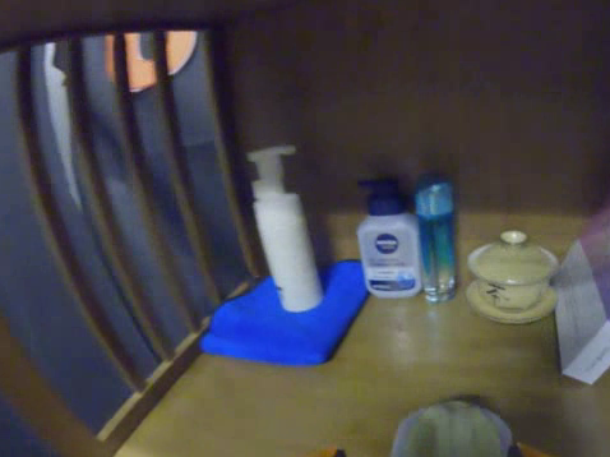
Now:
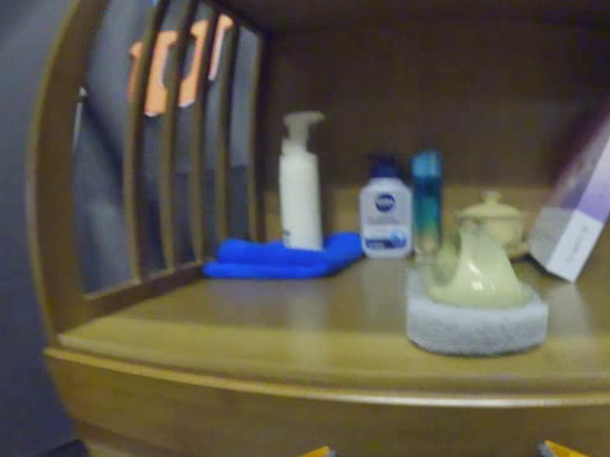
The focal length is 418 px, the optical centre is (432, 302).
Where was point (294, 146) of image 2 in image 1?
[268, 188]
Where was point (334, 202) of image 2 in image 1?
[329, 229]
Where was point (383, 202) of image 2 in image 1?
[384, 243]
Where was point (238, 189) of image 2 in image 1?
[218, 229]
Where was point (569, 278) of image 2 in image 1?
[588, 382]
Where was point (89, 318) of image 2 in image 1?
[110, 455]
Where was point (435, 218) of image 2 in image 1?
[450, 251]
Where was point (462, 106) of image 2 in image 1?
[480, 108]
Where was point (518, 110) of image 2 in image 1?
[557, 114]
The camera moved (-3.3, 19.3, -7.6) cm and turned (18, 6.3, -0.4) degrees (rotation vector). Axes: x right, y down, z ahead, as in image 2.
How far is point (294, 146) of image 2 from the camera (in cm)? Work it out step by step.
In image 1: (268, 188)
Lens distortion: too large to triangulate
Depth by eye ≈ 43.0 cm
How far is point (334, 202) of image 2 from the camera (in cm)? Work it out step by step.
In image 1: (329, 229)
Lens distortion: too large to triangulate
Depth by eye ≈ 52.0 cm
